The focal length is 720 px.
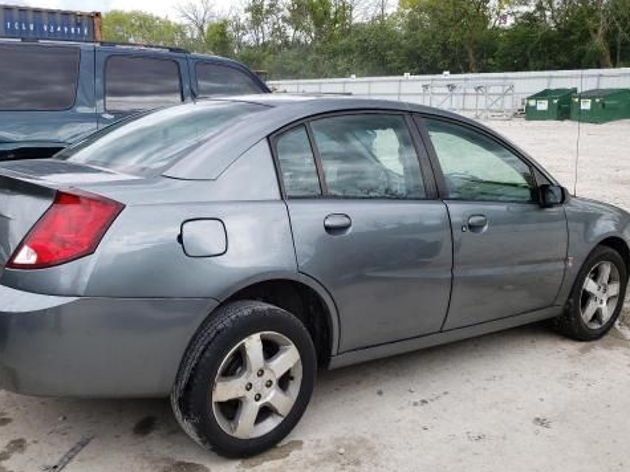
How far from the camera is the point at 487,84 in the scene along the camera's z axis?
1319 inches

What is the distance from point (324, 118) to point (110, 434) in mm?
1799

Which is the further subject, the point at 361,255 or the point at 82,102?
the point at 82,102

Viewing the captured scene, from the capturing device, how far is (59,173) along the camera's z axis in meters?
3.17

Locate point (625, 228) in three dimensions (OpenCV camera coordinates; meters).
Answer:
(2.04, -0.05, 4.81)

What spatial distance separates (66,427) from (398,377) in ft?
5.90

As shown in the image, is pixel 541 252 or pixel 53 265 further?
pixel 541 252

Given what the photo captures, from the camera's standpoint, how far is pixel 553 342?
15.4 feet

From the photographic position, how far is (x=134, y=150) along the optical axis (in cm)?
349

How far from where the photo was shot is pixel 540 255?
425 cm

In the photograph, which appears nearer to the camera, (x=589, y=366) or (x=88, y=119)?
(x=589, y=366)

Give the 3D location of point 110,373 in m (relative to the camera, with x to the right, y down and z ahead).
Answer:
(-0.78, 0.53, 2.72)

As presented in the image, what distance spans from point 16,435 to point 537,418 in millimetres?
2497

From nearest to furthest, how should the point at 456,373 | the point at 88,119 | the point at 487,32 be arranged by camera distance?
the point at 456,373
the point at 88,119
the point at 487,32

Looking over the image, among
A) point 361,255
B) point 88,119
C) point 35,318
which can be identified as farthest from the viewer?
point 88,119

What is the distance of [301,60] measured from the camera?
2523 inches

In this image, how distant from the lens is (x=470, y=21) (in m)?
55.6

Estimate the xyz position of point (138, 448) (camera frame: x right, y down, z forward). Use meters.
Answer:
(-0.78, 0.95, 3.14)

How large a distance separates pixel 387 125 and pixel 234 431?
1764 millimetres

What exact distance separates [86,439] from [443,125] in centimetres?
245

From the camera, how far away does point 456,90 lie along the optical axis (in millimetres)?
34019

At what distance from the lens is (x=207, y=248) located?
9.44 ft

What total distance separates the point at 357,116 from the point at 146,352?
5.39 ft
